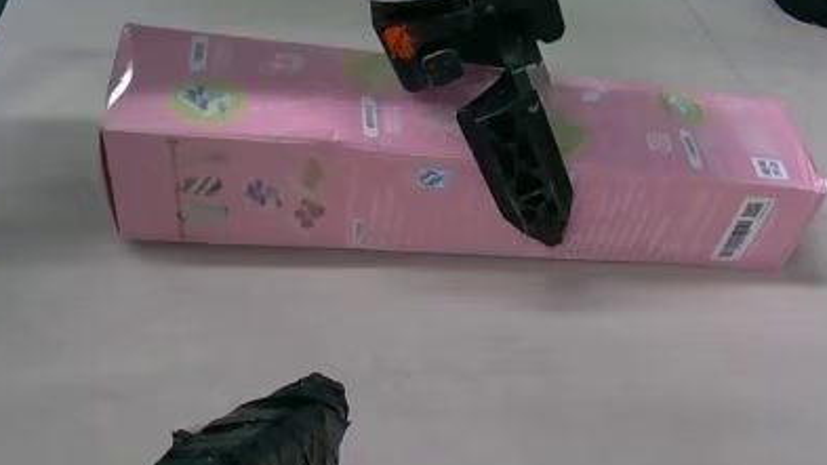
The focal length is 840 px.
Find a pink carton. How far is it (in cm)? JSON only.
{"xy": [238, 139], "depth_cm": 28.2}
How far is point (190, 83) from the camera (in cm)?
29.1
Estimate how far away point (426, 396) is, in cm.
27.5
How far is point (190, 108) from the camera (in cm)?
28.2
